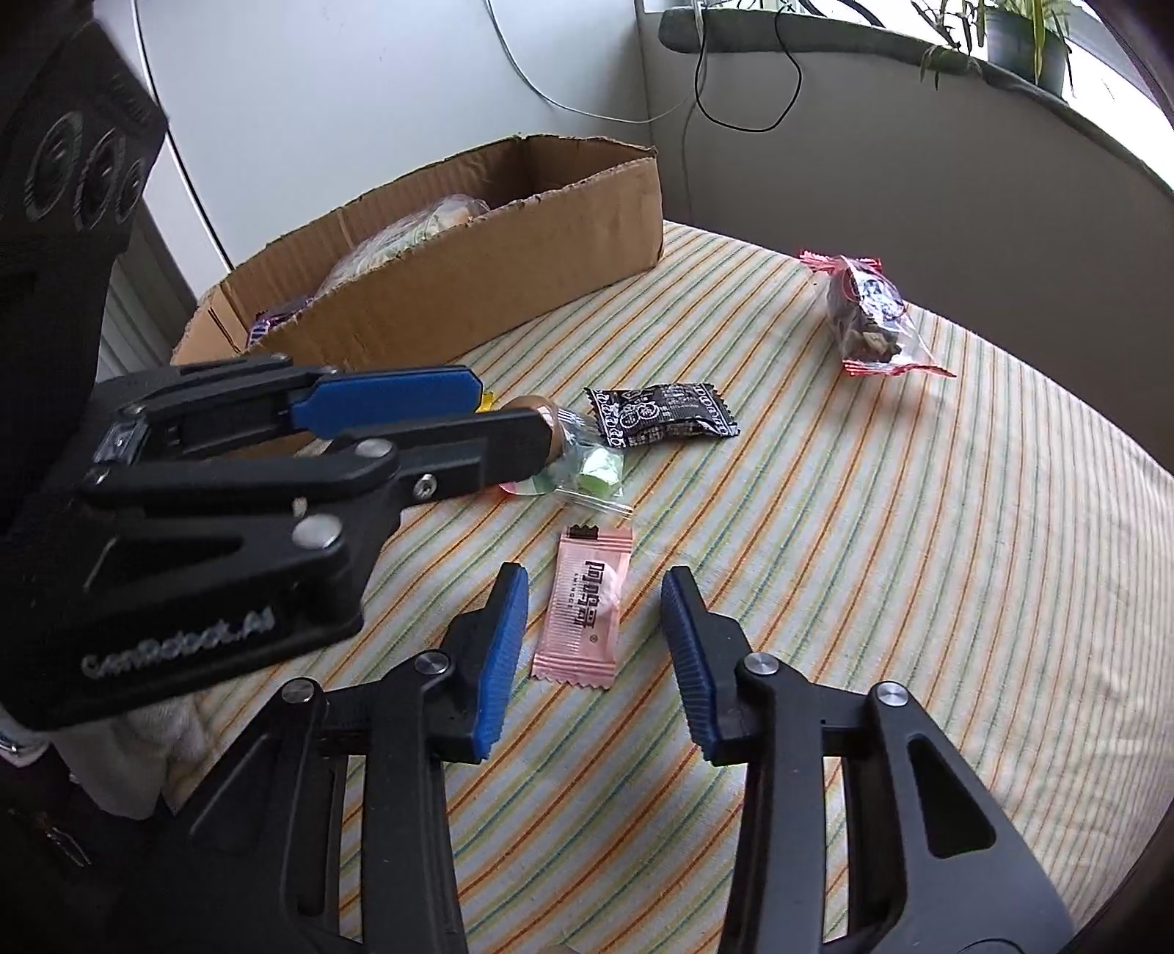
Suppose the camera faces due south. Is the dark small candy at (658, 412) on the west or east side of the red-wrapped snack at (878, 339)?
East.
Drag the red-wrapped snack horizontally toward the nearest side edge of the frame. Which of its sides is at the back, right or left?
Left.
